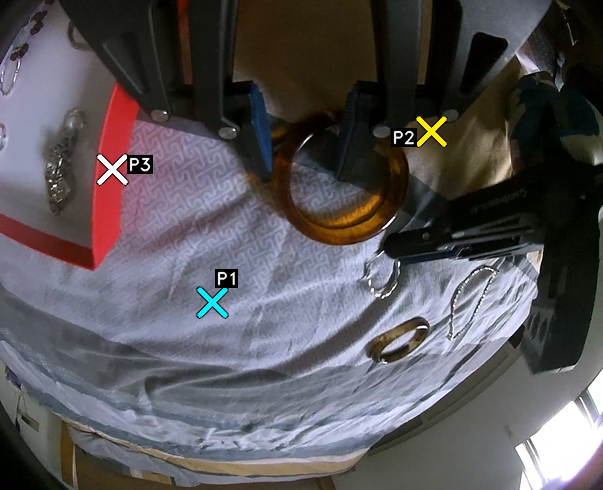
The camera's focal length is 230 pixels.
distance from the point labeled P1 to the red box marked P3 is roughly 10 centimeters
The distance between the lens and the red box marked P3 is 7 centimeters.
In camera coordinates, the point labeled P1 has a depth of 14 centimeters.
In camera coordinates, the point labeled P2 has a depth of 12 centimeters.
